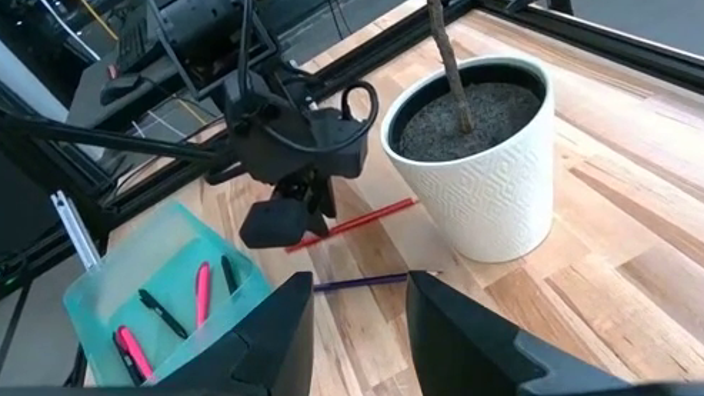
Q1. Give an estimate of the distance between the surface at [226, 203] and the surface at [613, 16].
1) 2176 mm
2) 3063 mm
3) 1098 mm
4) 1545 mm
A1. 1

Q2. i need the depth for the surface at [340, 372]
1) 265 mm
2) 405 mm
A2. 2

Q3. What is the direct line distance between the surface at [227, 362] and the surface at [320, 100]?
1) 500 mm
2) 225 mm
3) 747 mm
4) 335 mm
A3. 3

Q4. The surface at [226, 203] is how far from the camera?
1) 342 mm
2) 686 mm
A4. 2

